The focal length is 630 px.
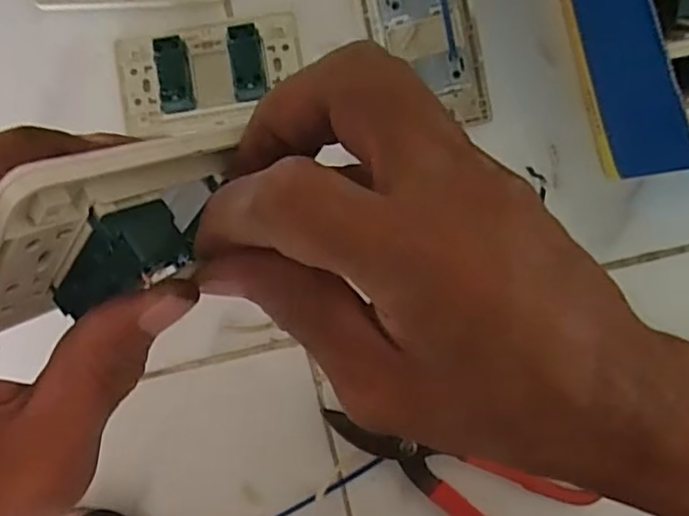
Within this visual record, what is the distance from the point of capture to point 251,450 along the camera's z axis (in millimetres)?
425

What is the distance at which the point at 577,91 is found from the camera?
417 millimetres

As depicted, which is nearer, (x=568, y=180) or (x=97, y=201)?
(x=97, y=201)

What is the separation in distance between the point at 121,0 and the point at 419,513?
38.5 centimetres

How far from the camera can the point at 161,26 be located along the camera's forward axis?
39.2cm

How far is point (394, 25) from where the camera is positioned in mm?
396

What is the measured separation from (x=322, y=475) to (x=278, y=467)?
3.0 centimetres

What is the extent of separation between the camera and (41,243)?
0.504 ft

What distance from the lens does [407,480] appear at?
42.5 centimetres

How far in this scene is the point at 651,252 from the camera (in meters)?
0.434

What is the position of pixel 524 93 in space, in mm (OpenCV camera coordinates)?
(115, -106, 425)

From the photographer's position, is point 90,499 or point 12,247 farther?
point 90,499

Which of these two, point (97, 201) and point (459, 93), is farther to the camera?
point (459, 93)

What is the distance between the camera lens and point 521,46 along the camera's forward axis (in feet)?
1.384

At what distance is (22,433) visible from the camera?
6.06 inches

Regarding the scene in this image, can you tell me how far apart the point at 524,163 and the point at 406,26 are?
0.117 metres

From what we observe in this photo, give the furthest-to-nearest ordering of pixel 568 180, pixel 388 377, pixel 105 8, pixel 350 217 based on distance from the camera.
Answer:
pixel 568 180, pixel 105 8, pixel 388 377, pixel 350 217

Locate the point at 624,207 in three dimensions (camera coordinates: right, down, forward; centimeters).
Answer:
(17.9, -3.2, 42.7)

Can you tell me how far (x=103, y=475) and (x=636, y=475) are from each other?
349 mm

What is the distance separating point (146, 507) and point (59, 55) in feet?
0.996

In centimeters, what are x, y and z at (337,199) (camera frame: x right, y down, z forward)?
(-0.2, -1.3, 14.5)

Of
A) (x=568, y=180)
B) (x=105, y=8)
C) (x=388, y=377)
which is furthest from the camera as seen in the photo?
(x=568, y=180)

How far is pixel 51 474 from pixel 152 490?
28.3cm
